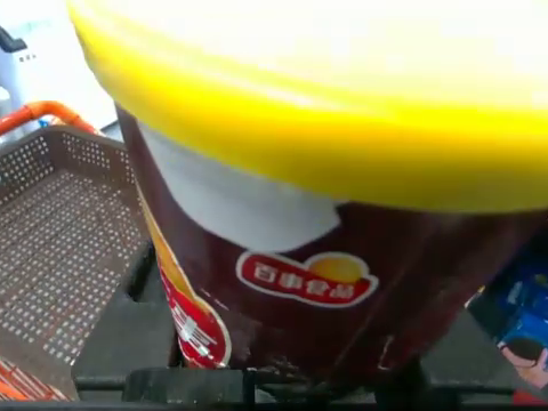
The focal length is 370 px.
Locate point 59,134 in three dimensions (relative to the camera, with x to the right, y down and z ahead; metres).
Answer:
(-0.350, -0.117, 0.599)

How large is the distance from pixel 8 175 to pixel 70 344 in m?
0.30

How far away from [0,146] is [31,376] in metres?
0.38

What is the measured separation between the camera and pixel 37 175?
0.59 m

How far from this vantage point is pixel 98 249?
516 millimetres

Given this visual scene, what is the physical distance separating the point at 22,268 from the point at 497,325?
0.81m

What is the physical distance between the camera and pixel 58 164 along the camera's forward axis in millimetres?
616

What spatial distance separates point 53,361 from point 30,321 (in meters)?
0.10

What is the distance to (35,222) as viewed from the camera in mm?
534

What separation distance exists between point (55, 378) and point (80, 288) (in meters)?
0.14

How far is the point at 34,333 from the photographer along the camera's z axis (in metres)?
0.42

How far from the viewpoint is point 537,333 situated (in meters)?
0.71

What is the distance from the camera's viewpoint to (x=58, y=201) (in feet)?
1.85

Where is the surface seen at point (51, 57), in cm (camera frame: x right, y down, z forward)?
(-93.7, -62.6, 154.5)

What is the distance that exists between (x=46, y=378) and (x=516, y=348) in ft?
2.54

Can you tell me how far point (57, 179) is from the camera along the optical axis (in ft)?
1.95

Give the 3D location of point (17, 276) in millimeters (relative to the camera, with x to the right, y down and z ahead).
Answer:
(-333, 93, 468)

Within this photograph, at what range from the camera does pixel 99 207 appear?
0.57 m
